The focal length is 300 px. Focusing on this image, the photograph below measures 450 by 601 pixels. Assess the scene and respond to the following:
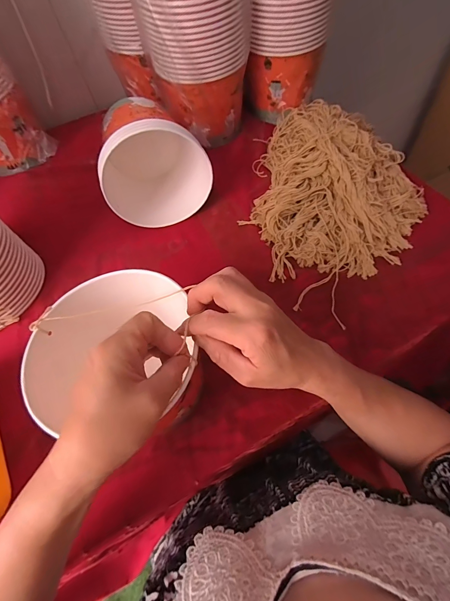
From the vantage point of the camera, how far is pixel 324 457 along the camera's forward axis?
0.530 meters

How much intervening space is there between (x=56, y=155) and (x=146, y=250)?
333mm

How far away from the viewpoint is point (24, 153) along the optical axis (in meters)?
0.618

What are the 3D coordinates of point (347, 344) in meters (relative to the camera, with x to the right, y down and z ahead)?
(0.166, 0.059, 0.404)

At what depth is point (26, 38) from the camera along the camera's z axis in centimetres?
59.5

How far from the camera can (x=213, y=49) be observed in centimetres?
47.2

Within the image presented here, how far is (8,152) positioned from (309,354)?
0.685 meters

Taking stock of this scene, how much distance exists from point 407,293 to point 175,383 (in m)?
0.376

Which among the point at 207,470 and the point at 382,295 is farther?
the point at 382,295

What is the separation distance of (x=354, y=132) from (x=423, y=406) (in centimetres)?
42.2

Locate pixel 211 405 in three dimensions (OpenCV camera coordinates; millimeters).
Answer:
(-16, 131, 381)

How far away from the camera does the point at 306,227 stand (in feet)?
1.551

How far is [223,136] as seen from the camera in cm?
61.1

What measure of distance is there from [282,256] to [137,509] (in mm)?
379

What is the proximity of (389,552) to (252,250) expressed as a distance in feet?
1.269

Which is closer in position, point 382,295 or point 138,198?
point 382,295

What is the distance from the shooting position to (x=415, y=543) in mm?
210

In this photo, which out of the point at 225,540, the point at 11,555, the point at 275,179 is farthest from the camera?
the point at 275,179

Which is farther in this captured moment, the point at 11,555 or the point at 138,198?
the point at 138,198

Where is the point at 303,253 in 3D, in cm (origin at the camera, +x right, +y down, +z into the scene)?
(12.2, -7.3, 46.4)

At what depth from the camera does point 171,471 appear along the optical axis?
36.3cm

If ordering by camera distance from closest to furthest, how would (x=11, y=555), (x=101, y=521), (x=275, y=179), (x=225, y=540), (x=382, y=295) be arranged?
1. (x=11, y=555)
2. (x=225, y=540)
3. (x=101, y=521)
4. (x=382, y=295)
5. (x=275, y=179)

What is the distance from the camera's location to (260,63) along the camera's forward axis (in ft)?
1.830
